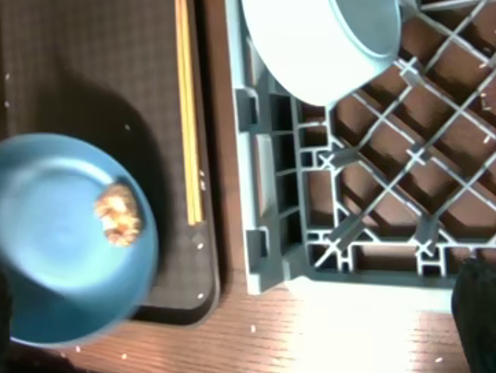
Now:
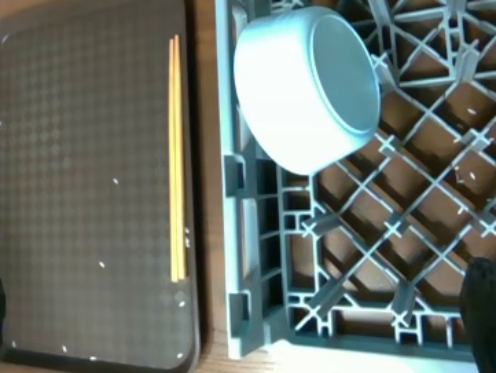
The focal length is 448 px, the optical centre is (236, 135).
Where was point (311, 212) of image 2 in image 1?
[328, 147]
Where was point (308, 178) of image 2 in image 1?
[325, 112]
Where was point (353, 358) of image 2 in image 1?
[375, 292]
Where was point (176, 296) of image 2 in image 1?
[194, 239]
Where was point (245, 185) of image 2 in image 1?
[258, 120]
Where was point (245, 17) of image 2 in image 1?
out of view
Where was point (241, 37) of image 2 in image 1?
out of view
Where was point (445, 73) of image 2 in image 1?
out of view
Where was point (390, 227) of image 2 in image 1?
[413, 155]
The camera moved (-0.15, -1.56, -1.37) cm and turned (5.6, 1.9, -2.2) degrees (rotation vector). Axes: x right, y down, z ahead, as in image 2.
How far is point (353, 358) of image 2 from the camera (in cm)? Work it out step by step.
Match in image 1: (375, 292)
Lens distortion: small
Corrected for the turn = (375, 292) rotated by (-5.6, -1.9, 2.2) degrees = (357, 346)
Parallax in y = 346 - 358 = -12 px
Pixels from centre = 346 - 135 = 211 px
Depth = (focal length · move down - pixels from centre · move ahead) / parallax = (448 · (-1.56) - 211 · (-1.37)) / (-12) = (-698.88 - (-289.07)) / (-12) = -409.81 / (-12) = 34.2 cm
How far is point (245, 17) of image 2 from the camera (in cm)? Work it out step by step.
Match in image 1: out of view, so can't triangulate
Depth ≈ 34.9 cm
